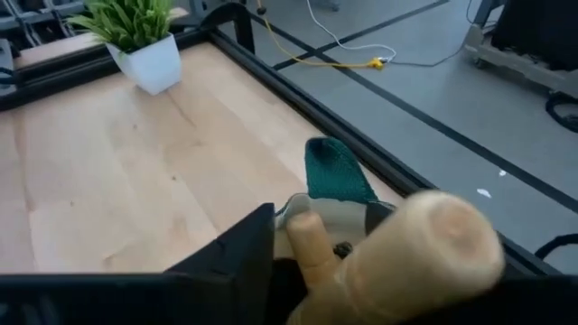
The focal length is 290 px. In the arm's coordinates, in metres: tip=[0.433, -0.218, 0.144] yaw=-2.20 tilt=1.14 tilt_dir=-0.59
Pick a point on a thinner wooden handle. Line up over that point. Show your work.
Thinner wooden handle: at (306, 239)
Spot straight below the gripper: (318, 218)
Offset right in the image ~ -0.005 m
Offset up in the image ~ -0.009 m
Image right, in the arm's axes = (cos(yaw), sin(yaw)) = (cos(-2.20), sin(-2.20)) = (-0.589, -0.808)
Image up, in the arm's axes = (-sin(yaw), cos(yaw)) = (0.808, -0.589)
Move = offset right * image right + offset up * image up = -0.005 * (-0.589, -0.808) + (-0.009) * (0.808, -0.589) = (-0.004, 0.009) m
Target = tip + move = (0.433, -0.218) + (-0.004, 0.009) = (0.429, -0.209) m
Distance to move = sqrt((-0.004)**2 + 0.009**2) = 0.010 m
Already lined up (within 0.02 m)? 0.010 < 0.02, so yes
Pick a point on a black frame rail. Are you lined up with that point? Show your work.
Black frame rail: at (265, 78)
Spot straight below the gripper: (318, 218)
Offset right in the image ~ -0.055 m
Offset up in the image ~ 0.310 m
Image right, in the arm's axes = (cos(yaw), sin(yaw)) = (cos(-2.20), sin(-2.20)) = (-0.589, -0.808)
Image up, in the arm's axes = (-sin(yaw), cos(yaw)) = (0.808, -0.589)
Move = offset right * image right + offset up * image up = -0.055 * (-0.589, -0.808) + 0.310 * (0.808, -0.589) = (0.283, -0.138) m
Target = tip + move = (0.433, -0.218) + (0.283, -0.138) = (0.716, -0.356) m
Distance to move = sqrt(0.283**2 + (-0.138)**2) = 0.315 m
Lined up (within 0.02 m)? 0.315 >= 0.02, so no
